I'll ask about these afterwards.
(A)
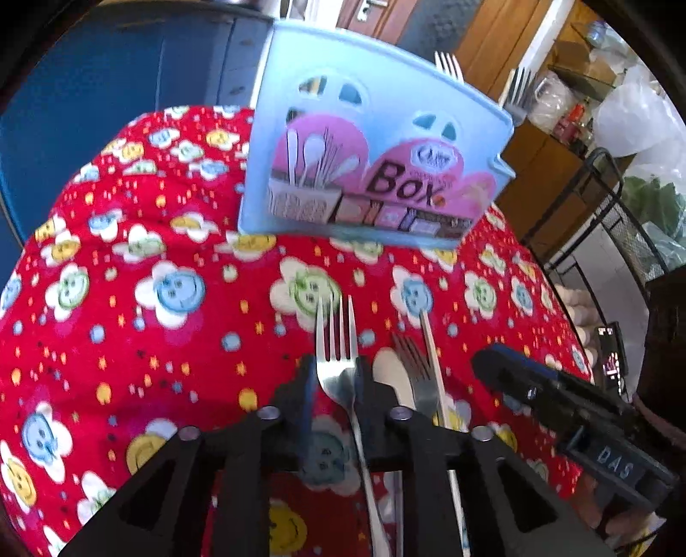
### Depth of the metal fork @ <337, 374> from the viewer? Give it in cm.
12.5

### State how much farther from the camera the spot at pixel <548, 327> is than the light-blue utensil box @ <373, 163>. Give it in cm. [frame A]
8.3

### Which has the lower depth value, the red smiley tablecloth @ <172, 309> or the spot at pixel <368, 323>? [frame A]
red smiley tablecloth @ <172, 309>

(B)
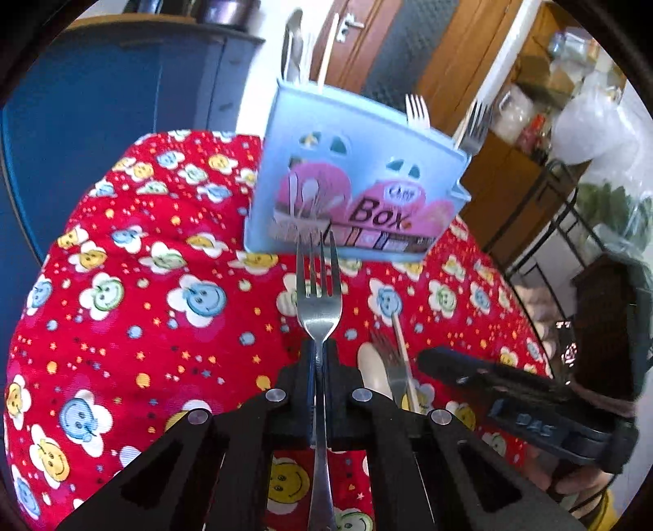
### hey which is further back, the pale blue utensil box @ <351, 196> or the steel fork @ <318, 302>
pale blue utensil box

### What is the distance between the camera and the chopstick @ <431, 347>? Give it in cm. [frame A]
15.4

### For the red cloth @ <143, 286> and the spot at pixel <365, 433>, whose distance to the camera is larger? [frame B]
red cloth @ <143, 286>

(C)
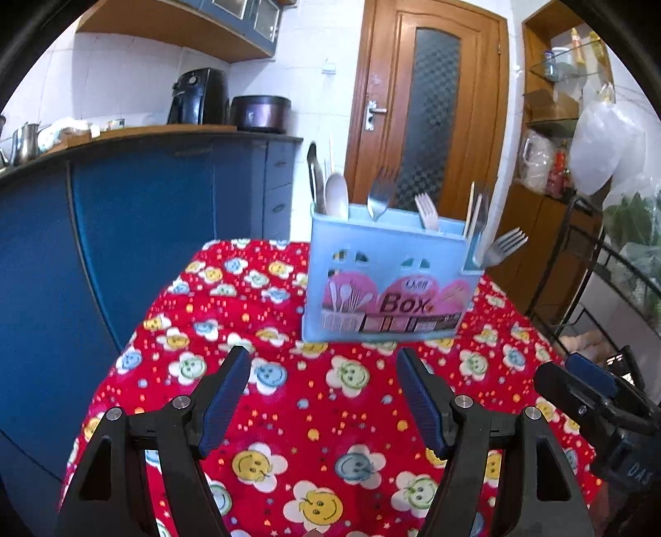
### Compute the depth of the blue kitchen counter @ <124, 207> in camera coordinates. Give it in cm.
39.3

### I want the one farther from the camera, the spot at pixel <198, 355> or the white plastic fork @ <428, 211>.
white plastic fork @ <428, 211>

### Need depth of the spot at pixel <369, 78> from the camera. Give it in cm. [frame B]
96.2

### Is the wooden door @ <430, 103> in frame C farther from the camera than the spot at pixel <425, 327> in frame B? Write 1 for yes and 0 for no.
1

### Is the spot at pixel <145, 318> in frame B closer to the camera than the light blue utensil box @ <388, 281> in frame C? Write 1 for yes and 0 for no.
1

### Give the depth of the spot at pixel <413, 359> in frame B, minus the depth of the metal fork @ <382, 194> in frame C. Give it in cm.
-6.0

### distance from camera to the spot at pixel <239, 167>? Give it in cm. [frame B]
29.2

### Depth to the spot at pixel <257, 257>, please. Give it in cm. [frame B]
19.7

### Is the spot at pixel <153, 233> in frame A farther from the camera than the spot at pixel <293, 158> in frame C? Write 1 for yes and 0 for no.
0

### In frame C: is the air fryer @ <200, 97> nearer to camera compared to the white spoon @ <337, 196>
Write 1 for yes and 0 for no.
0

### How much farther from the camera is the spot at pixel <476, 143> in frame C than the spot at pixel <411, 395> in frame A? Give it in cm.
94.5

